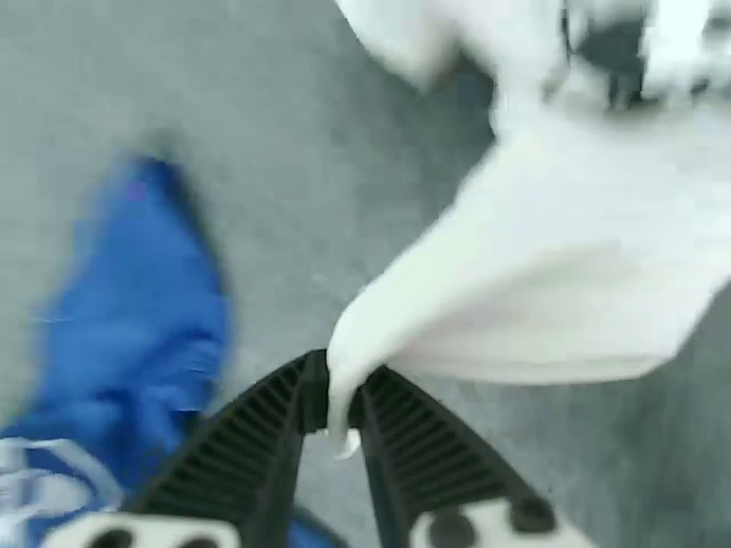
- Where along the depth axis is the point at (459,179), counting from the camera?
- 230 mm
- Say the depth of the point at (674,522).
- 235 mm
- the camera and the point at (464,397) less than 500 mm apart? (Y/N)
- Y
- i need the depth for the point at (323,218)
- 243 mm
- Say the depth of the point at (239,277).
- 255 mm
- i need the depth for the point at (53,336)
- 233 mm
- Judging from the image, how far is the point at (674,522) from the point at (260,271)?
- 225 mm
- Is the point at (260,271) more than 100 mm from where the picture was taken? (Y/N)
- Y
